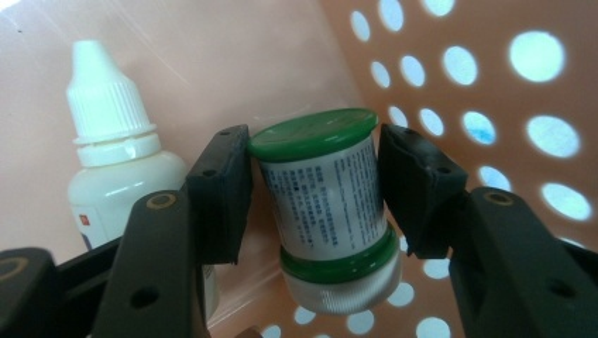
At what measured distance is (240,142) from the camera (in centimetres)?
8.5

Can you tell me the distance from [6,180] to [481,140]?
135 mm

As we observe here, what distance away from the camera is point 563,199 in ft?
0.196

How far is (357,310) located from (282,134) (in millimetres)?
54

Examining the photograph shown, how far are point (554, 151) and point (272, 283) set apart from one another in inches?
4.04

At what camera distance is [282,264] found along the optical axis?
92 mm

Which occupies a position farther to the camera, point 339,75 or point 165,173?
point 339,75

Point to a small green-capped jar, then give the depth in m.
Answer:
[325,211], 0.080 m

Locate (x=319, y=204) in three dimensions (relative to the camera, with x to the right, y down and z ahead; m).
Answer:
(0.005, 0.009, 0.079)

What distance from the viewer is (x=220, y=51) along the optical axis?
9.8 cm

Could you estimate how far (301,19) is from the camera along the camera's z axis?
10.1cm

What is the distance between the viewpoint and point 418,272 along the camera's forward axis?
3.51 inches

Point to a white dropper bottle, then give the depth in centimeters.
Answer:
(113,154), 7.6 centimeters

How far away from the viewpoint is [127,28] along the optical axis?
0.297 ft

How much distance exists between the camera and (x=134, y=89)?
8.1cm

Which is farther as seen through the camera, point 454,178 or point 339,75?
point 339,75

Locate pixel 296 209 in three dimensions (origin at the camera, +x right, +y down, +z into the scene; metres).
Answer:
(-0.001, 0.011, 0.082)

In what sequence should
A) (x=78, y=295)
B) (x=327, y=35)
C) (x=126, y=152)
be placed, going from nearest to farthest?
1. (x=78, y=295)
2. (x=126, y=152)
3. (x=327, y=35)

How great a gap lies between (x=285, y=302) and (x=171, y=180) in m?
0.064
